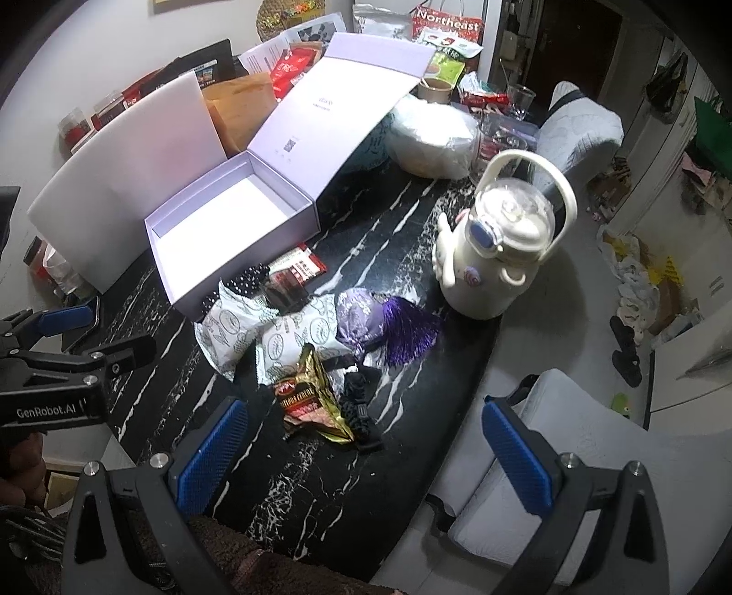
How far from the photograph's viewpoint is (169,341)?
322mm

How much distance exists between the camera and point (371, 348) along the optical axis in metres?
0.317

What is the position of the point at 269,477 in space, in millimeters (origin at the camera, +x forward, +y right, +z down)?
(256, -103, 175)

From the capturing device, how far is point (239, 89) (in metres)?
0.315

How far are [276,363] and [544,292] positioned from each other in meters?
1.359

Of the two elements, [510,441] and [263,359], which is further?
[263,359]

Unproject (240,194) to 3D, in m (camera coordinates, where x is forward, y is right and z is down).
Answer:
(0.429, -0.220, -0.215)

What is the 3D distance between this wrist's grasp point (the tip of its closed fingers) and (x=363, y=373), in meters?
0.179

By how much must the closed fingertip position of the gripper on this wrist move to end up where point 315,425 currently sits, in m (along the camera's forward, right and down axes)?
(0.116, -0.047, 0.066)

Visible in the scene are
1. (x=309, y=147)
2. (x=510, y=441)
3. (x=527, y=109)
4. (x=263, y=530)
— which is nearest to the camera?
(x=510, y=441)

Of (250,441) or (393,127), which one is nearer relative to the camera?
(250,441)

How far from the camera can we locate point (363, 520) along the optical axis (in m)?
0.238

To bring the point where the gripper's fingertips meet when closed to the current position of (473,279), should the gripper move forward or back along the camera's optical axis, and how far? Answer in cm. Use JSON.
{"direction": "forward", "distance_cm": 11.4}

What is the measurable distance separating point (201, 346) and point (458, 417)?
310 mm

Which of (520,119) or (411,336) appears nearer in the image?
(411,336)

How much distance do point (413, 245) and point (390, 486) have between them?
30.4 centimetres

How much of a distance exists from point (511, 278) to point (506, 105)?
2.232 ft

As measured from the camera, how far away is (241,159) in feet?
1.343

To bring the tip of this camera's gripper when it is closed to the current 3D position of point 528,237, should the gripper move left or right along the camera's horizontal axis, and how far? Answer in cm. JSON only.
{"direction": "right", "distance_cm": 13.4}

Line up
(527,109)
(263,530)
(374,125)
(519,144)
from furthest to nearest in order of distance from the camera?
(527,109)
(519,144)
(374,125)
(263,530)

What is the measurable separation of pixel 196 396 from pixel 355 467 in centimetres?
21.0

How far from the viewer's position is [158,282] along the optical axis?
0.363 meters

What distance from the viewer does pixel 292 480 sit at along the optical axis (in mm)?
256

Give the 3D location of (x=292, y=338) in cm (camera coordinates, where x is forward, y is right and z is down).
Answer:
(27.8, -7.4, 2.3)

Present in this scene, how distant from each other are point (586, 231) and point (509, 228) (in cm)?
184.9

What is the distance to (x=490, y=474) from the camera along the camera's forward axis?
1.732ft

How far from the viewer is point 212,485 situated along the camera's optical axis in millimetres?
73
